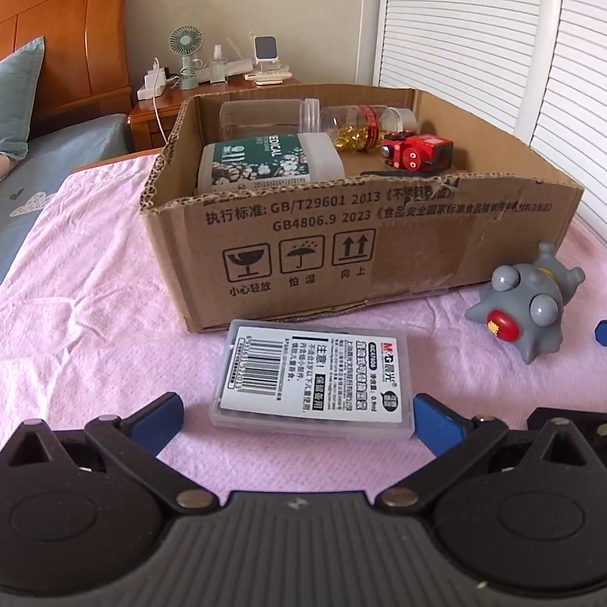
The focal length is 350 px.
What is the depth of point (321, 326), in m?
0.171
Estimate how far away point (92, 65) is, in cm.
67.2
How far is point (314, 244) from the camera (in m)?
0.150
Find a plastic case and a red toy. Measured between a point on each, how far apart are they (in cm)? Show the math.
Plastic case: at (289, 378), depth ≈ 15.2 cm
Red toy: at (406, 150), depth ≈ 25.7 cm
Difference in the image plane ≈ 18.9 cm
Depth difference = 25.7 - 15.2 = 10.5 cm
Distance = √(difference in the image plane² + depth difference²) = √(18.9² + 10.5²) = 21.6 cm
